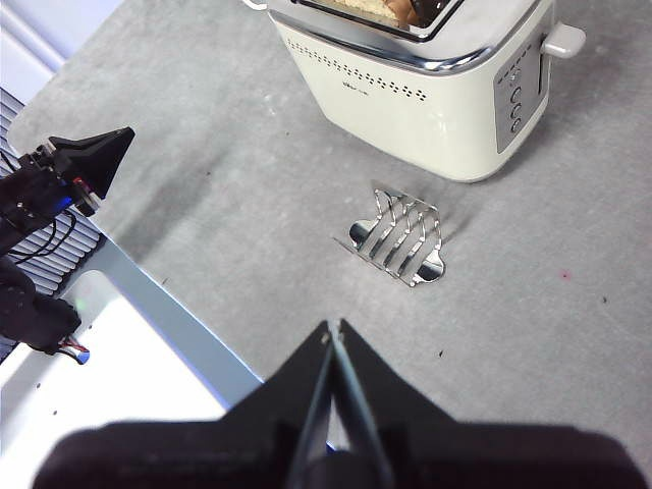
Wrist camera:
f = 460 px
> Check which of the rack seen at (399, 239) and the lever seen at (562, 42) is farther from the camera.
I think the rack.
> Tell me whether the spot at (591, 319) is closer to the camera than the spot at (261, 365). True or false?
true
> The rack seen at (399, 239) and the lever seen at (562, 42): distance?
Best guess: 0.227 m.
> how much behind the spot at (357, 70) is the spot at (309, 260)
Depth difference is 0.111 m.
